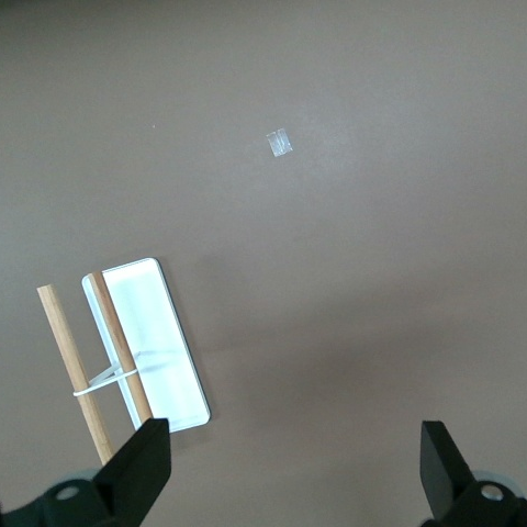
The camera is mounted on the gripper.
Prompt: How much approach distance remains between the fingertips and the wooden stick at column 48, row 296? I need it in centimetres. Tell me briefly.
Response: Roughly 22.1cm.

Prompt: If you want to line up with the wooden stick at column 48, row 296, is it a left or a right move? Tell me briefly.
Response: Left for the wooden stick at column 48, row 296.

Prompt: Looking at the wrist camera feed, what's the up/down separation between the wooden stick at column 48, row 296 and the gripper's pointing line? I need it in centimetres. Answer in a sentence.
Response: You need 1.7cm up.

